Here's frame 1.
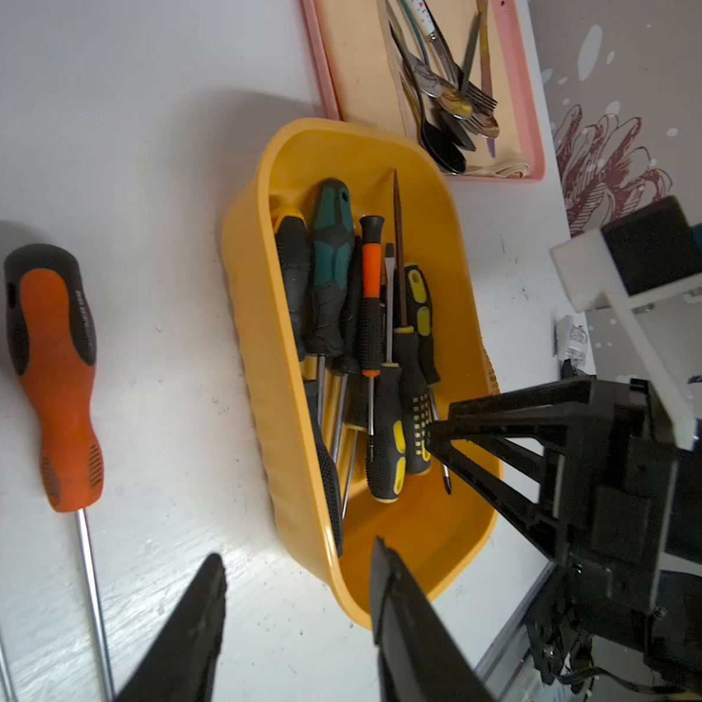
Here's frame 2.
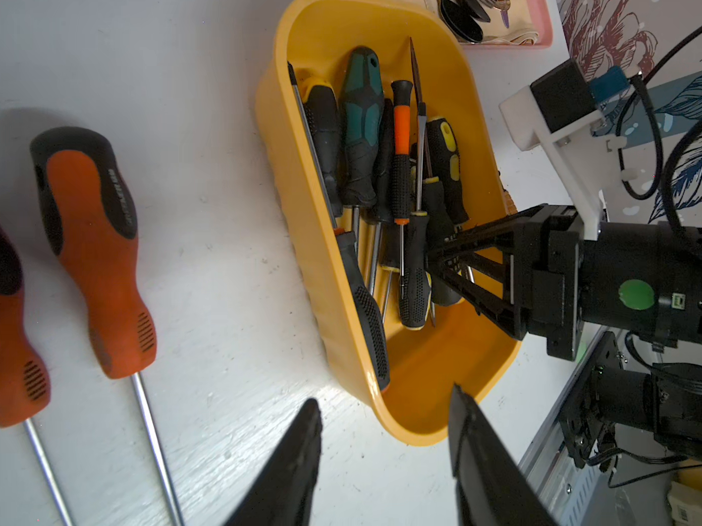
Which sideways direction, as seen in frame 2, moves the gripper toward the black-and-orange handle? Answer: Left
